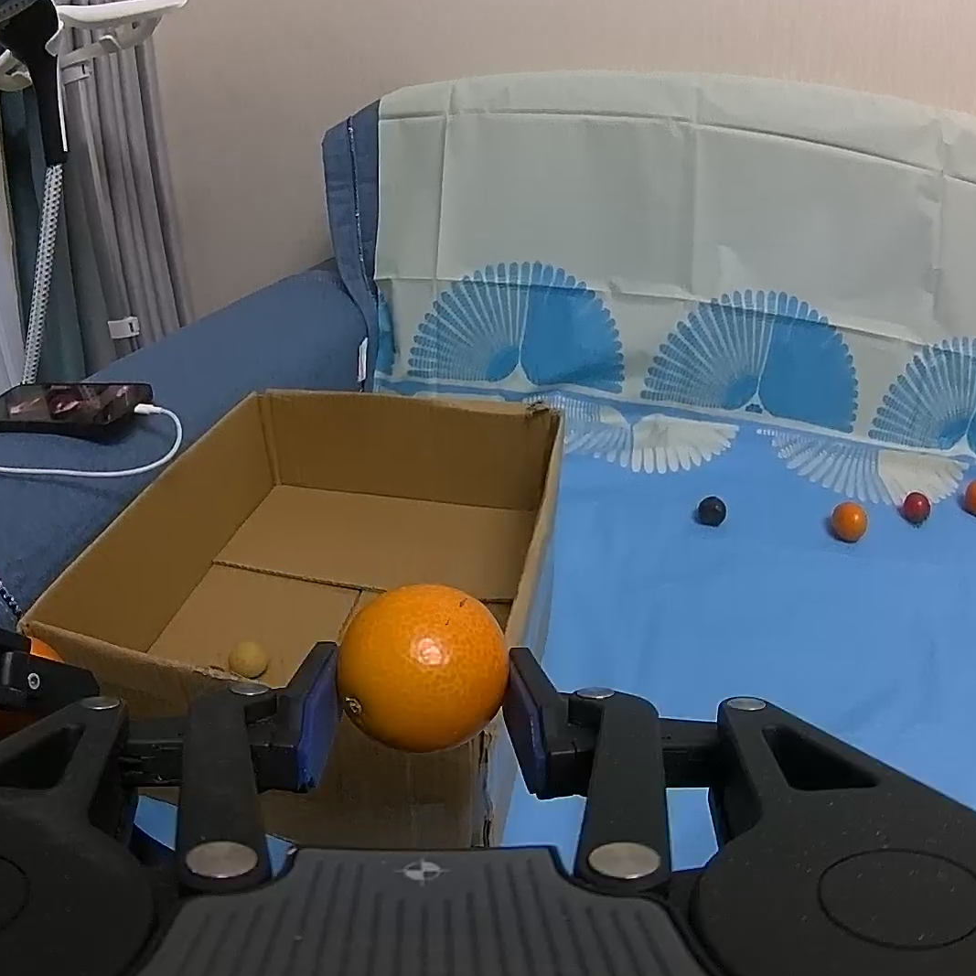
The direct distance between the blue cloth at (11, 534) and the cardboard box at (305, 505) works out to twenty-nine centimetres.
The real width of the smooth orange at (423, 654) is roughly three centimetres.
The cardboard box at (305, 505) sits sixty-four centimetres from the camera.
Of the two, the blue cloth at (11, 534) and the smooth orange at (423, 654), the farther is the blue cloth.
